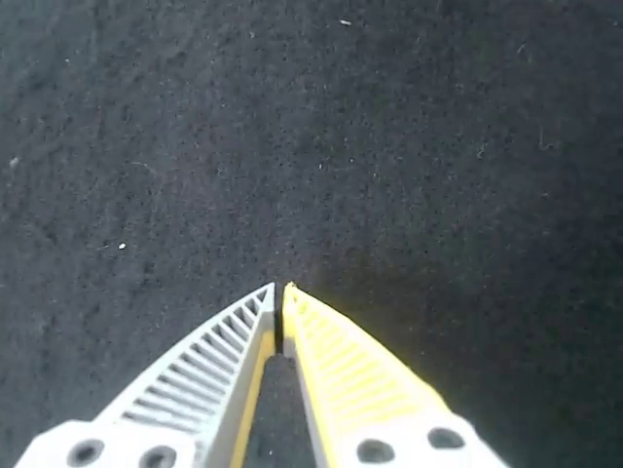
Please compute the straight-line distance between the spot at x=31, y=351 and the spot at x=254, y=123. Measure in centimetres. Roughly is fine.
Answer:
12 cm
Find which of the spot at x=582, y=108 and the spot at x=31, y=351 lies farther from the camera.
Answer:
The spot at x=31, y=351
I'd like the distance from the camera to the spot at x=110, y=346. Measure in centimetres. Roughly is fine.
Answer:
16 cm
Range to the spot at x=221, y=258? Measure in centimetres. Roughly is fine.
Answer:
15 cm
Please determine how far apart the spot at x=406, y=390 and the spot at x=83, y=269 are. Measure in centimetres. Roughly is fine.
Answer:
13 cm
